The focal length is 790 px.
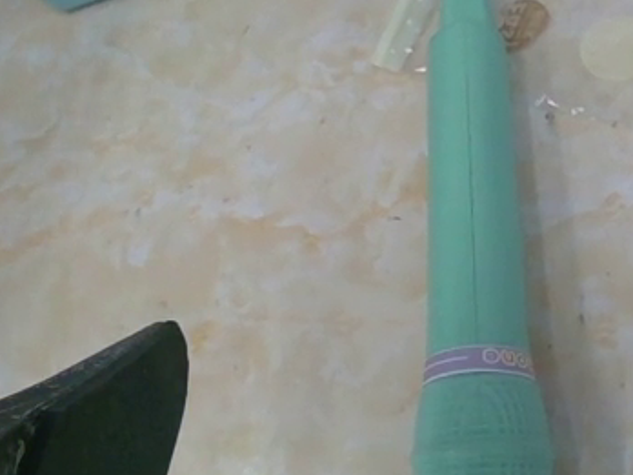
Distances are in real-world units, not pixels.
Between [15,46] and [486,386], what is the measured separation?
1.141ft

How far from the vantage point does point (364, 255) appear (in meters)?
0.319

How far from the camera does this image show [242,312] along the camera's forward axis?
0.336 meters

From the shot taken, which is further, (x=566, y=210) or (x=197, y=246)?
(x=197, y=246)

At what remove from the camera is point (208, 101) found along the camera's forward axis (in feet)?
1.268

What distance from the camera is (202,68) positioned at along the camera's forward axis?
39.6 cm

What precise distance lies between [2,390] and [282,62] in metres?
0.195

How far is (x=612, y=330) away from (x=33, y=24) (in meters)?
0.361

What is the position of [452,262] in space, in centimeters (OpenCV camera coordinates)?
(4.6, 0.9, 26.3)

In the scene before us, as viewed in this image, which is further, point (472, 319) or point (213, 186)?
point (213, 186)

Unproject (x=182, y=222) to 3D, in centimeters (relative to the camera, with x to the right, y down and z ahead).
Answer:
(-5.8, -0.7, 36.6)

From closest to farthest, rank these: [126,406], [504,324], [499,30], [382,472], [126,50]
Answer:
[126,406], [504,324], [382,472], [499,30], [126,50]

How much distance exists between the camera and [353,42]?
0.361 meters

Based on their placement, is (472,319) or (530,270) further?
(530,270)

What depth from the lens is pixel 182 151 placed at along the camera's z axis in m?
0.382

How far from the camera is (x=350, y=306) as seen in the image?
314mm

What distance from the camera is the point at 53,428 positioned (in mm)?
102

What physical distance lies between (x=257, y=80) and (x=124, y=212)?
87mm

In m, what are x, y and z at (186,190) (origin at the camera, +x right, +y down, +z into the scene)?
(-0.058, -0.022, 0.373)

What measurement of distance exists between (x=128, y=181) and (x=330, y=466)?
0.570ft

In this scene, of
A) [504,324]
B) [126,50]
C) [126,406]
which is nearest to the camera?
[126,406]

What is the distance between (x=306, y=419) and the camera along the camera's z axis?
306mm

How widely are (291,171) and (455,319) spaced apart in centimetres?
12.4
